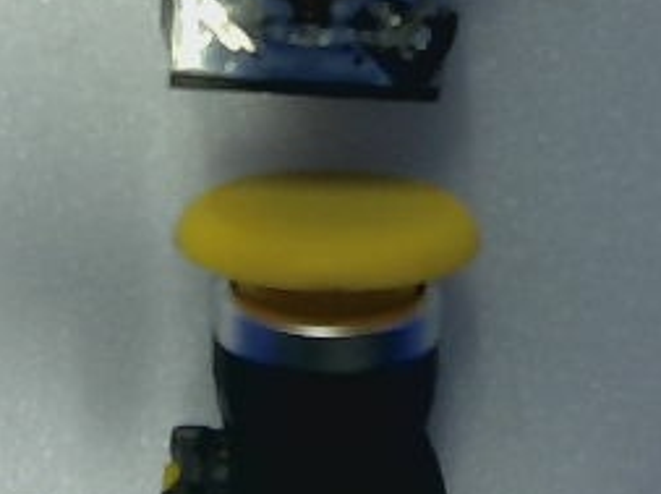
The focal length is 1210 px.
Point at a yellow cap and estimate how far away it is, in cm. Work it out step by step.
Location: (291, 233)
Edges: (178, 232), (476, 232)
Span in pixels = 476 - 178 = 298 px
Real span ≈ 3.9 cm
Distance from the camera = focal length × real span / span in pixels = 1210 × 3.9 / 298 = 15.8 cm
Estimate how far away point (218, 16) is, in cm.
15.1
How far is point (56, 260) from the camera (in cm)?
19.1
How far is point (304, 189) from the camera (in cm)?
16.6
